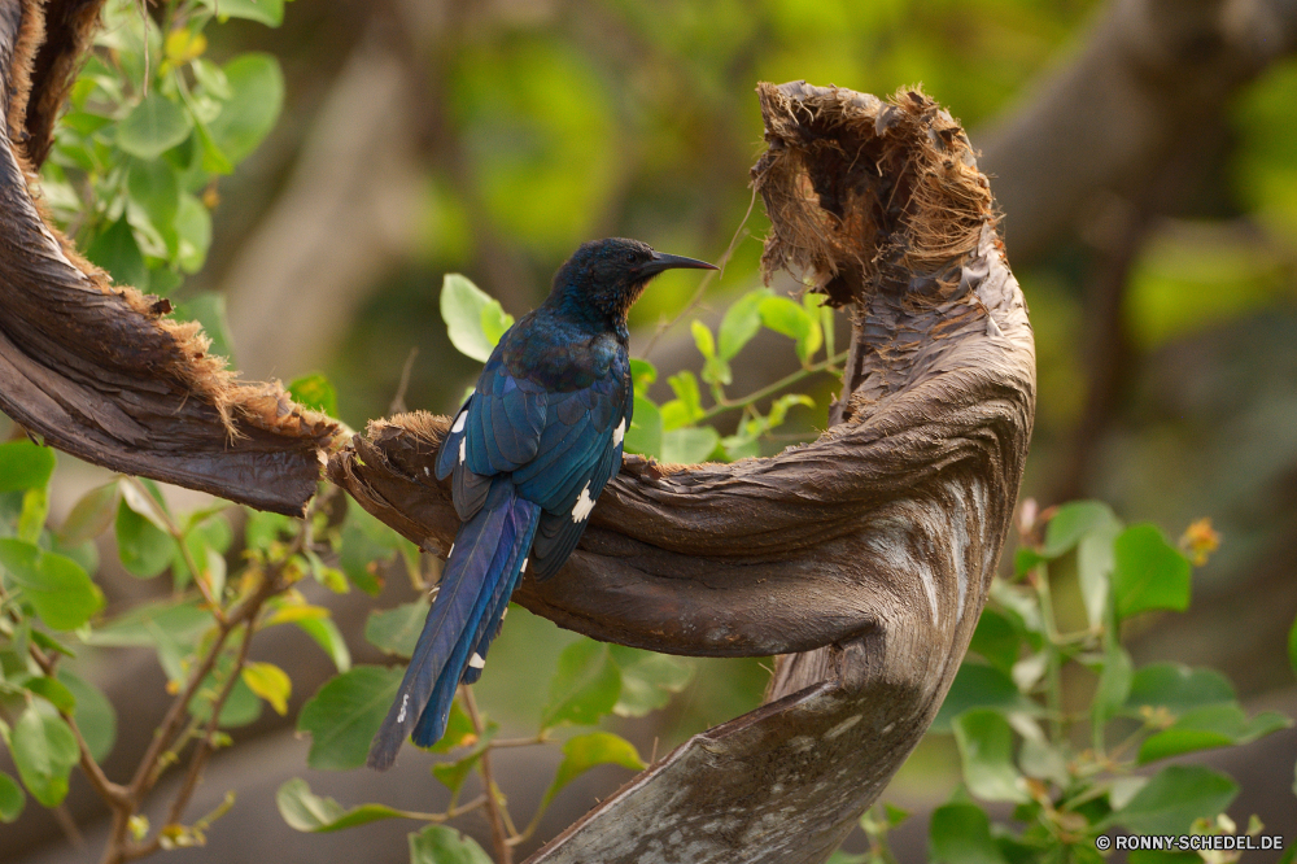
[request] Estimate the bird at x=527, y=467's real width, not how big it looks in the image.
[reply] 6.6 cm
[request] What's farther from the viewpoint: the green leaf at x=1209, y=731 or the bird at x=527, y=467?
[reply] the green leaf
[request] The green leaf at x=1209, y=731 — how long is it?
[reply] 7.1 cm
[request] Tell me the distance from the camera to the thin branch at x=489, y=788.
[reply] 83.2 cm
